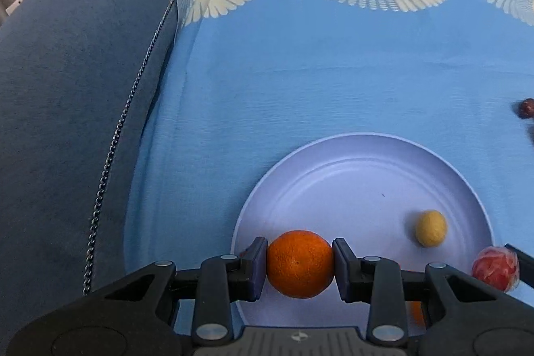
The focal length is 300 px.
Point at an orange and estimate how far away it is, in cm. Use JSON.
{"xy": [300, 267], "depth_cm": 12.6}
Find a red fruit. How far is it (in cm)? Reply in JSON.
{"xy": [495, 267], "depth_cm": 13.6}
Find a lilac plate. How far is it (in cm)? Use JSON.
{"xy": [363, 188], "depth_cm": 23.8}
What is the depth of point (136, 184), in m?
0.251
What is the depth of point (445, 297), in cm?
7.2
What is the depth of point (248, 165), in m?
0.259
